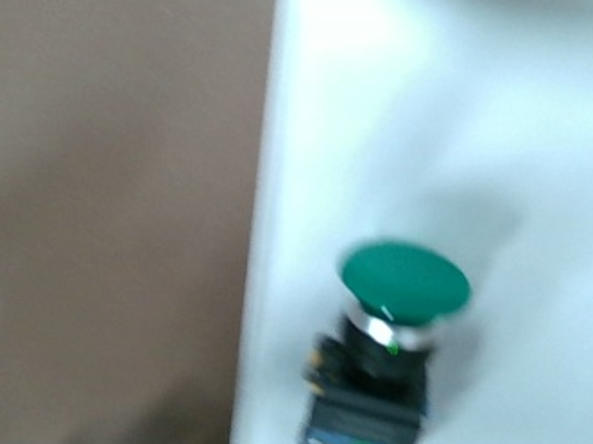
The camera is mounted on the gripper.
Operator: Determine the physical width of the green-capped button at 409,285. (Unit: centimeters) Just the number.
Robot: 3.8
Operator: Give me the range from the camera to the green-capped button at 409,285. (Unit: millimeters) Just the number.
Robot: 215
